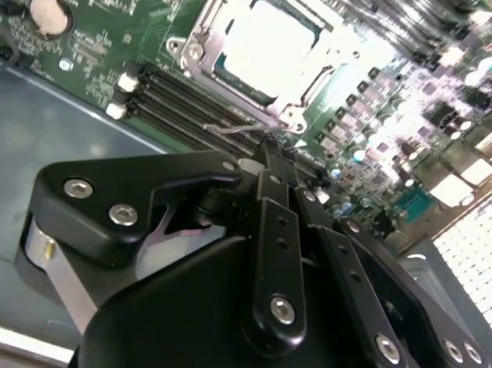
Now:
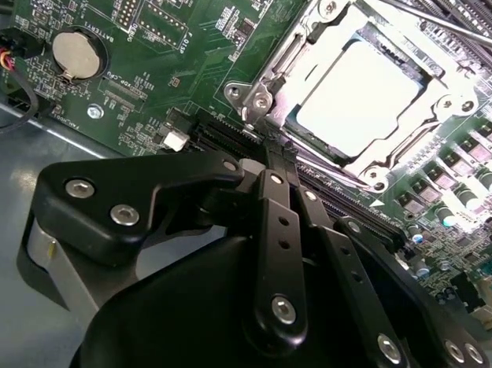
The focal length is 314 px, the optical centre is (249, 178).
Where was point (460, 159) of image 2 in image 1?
[357, 99]
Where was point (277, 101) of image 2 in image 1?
[206, 51]
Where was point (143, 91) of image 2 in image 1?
[103, 47]
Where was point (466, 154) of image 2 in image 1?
[361, 95]
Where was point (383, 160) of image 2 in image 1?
[299, 103]
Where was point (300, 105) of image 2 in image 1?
[225, 54]
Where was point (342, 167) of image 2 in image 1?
[265, 108]
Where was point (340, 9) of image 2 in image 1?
out of view
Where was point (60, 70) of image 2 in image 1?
[36, 27]
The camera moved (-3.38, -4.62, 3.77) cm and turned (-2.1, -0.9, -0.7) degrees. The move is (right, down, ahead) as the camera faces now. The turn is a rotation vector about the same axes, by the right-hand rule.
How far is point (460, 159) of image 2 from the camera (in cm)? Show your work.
Match in image 1: (357, 99)
Lens distortion: small
Without the rotation = (357, 99) rotated by (2.1, 0.9, 0.7) degrees = (365, 88)
Disparity in x = 365 − 460 = -95 px
Pixels from centre = 365 − 249 = 116 px
Depth = (focal length × move right − pixels from centre × move ahead) ÷ disparity = (314 × (-3.38) − 116 × 3.77) ÷ (-95) = (-1061.32 − 437.32) ÷ (-95) = -1498.64 ÷ (-95) = 15.8 cm
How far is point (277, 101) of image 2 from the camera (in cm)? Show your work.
Match in image 1: (206, 51)
Lens distortion: small
Without the rotation = (206, 51) rotated by (2.1, 0.9, 0.7) degrees = (212, 37)
Disparity in x = 212 − 277 = -65 px
Pixels from centre = 212 − 249 = -37 px
Depth = (focal length × move right − pixels from centre × move ahead) ÷ disparity = (314 × (-3.38) − (-37) × 3.77) ÷ (-65) = (-1061.32 − (-139.49)) ÷ (-65) = -921.83 ÷ (-65) = 14.2 cm
